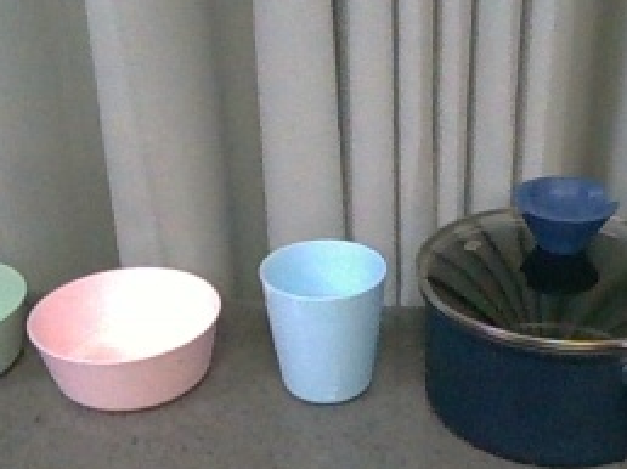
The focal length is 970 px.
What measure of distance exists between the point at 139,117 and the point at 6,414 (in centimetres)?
20.4

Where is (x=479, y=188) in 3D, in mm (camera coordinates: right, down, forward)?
(112, -30, 644)

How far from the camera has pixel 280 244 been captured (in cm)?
68.6

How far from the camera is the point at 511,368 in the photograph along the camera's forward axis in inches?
19.84

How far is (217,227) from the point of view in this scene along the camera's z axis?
706 millimetres

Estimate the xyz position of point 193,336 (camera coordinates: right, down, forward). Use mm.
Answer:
(-72, 63, 599)

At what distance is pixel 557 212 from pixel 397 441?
16.2 centimetres

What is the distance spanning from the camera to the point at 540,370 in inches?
19.49

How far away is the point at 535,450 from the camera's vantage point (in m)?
0.53

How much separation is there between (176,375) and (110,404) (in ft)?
0.14

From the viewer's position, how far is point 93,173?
713mm

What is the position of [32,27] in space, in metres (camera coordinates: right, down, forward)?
(-0.182, -0.134, 0.668)

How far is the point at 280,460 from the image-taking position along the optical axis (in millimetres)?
551

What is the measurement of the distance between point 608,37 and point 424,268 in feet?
0.66

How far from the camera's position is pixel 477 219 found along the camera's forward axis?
623 millimetres

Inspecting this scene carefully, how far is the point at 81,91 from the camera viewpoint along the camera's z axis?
68.9 cm

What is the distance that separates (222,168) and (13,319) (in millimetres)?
172

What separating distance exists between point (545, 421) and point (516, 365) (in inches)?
1.55
